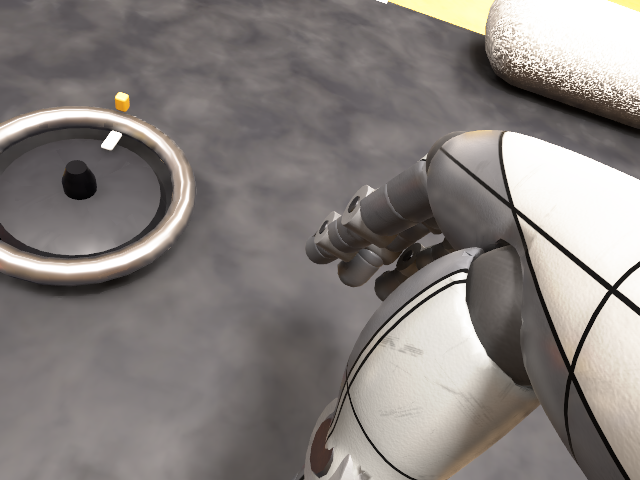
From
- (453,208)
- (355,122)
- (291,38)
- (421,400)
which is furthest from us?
(291,38)

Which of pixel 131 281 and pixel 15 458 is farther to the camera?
pixel 131 281

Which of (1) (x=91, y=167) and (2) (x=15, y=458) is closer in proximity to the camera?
(2) (x=15, y=458)

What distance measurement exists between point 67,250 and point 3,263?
3.5 cm

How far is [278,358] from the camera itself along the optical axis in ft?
1.053

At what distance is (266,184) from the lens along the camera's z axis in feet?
1.325

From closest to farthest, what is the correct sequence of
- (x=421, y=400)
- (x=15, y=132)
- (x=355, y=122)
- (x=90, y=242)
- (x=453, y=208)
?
(x=421, y=400), (x=453, y=208), (x=90, y=242), (x=15, y=132), (x=355, y=122)

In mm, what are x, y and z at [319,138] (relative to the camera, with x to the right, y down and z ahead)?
(0, -89, 450)

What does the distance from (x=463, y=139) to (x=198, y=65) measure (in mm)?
398

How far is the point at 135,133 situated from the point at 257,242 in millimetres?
117

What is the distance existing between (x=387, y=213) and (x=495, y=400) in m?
0.087

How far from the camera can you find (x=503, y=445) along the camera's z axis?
0.323 metres

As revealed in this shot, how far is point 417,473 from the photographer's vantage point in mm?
95

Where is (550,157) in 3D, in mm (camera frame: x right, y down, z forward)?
(43, -15, 97)

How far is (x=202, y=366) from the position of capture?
1.006 ft

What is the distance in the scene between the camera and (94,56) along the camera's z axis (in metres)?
0.443

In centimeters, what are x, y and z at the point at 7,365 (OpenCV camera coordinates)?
(-17.1, 6.9, 28.1)

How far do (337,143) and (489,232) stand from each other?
369 millimetres

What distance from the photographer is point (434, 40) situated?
1.963 ft

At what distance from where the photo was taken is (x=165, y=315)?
0.320 metres

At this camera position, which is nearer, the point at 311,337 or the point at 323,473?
the point at 323,473

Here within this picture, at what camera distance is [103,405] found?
281 mm

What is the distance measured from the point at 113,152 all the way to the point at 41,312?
4.75 inches
